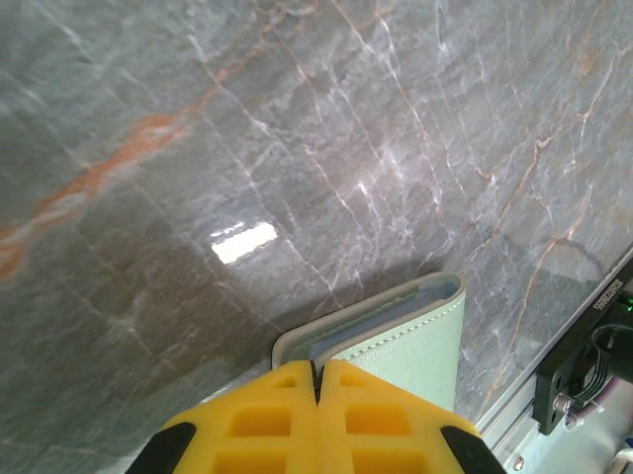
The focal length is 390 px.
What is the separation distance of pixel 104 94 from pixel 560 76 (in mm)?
174

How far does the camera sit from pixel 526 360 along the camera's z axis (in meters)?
0.235

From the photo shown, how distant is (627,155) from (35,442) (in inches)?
12.54

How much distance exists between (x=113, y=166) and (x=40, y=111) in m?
0.013

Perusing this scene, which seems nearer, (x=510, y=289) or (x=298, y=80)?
(x=298, y=80)

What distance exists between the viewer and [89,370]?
76 mm

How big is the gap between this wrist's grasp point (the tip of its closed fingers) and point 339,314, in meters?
0.024

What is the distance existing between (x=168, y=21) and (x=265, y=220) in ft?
0.144

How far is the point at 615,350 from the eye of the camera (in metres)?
0.276

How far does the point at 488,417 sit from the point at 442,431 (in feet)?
0.628

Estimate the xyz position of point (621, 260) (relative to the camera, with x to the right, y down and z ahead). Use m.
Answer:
(0.249, 0.018, 0.310)

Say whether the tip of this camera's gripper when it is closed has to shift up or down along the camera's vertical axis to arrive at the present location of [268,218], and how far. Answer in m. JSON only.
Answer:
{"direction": "up", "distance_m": 0.039}

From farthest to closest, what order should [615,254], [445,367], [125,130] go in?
[615,254], [445,367], [125,130]

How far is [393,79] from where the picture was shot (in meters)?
0.104

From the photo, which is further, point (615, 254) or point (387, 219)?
point (615, 254)

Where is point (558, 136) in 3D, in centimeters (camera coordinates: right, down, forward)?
(11.3, -4.6, 17.6)

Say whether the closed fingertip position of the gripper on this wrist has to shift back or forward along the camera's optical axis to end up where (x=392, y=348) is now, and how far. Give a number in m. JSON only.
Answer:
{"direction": "forward", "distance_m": 0.019}

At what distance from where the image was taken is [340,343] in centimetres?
10.3

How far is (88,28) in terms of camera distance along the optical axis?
0.200 feet

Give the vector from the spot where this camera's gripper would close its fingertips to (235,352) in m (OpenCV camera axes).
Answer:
(-0.020, -0.006, 0.003)

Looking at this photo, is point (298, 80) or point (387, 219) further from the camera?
point (387, 219)

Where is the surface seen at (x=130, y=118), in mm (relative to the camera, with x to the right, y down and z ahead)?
(-32, -21, 68)

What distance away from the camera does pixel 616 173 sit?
0.242 m

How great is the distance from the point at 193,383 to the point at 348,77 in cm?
8.2

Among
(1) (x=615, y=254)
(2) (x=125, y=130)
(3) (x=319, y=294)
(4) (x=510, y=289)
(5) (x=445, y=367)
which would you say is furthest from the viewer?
(1) (x=615, y=254)

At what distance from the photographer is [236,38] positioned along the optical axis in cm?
7.6

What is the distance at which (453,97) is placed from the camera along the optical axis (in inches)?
4.80
